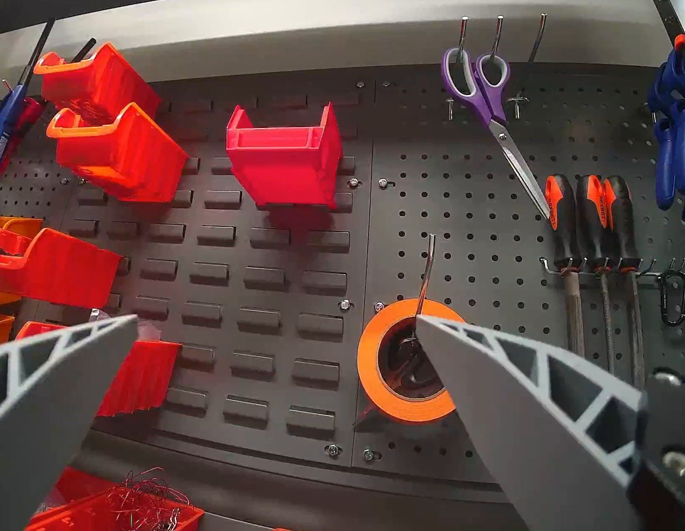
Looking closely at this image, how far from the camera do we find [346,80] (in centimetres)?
54.5

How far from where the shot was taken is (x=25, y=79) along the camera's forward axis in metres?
0.478

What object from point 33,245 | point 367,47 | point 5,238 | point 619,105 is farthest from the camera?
point 367,47

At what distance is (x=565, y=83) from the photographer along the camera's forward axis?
0.510m

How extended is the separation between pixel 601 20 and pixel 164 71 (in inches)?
32.93

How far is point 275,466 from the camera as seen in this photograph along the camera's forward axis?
0.439 m

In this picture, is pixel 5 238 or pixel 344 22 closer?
pixel 5 238

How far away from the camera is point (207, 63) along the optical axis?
733 mm

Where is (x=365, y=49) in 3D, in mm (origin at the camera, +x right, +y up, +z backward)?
(49, 384, -693)

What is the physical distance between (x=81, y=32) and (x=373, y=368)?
40.43 inches

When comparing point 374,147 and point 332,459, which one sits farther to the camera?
point 374,147

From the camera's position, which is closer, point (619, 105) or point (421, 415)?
point (421, 415)

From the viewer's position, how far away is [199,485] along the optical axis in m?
0.443

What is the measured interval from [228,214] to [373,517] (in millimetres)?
381

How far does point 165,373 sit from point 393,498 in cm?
27.8

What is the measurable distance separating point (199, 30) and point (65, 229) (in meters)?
0.512

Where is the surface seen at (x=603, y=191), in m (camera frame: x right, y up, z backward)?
(0.288, 0.075, -0.444)

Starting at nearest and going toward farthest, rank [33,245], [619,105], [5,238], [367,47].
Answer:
[33,245]
[5,238]
[619,105]
[367,47]

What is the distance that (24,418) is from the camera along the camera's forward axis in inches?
2.50

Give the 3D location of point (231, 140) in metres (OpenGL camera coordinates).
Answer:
(-0.109, 0.123, -0.386)

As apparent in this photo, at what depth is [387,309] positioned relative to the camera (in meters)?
0.426

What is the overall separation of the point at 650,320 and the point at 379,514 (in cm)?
34.3

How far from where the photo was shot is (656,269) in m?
0.440
